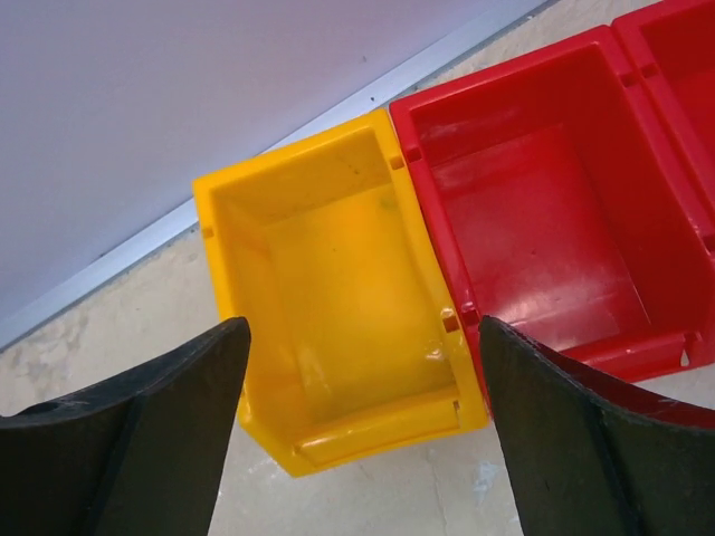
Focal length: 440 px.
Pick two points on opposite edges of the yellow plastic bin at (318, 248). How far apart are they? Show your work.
True span ~ 17.8 cm
Edges: (276, 151), (376, 452)
Span in the image = sqrt((376 - 276)**2 + (452 - 151)**2) = 317 px
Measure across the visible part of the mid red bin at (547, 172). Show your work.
True span ~ 12.1 cm
Edges: (443, 268), (687, 183)
Span in the image = sqrt((687 - 443)**2 + (268 - 183)**2) = 258 px
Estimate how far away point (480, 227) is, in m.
0.293
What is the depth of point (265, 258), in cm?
30.3
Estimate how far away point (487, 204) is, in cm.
29.5
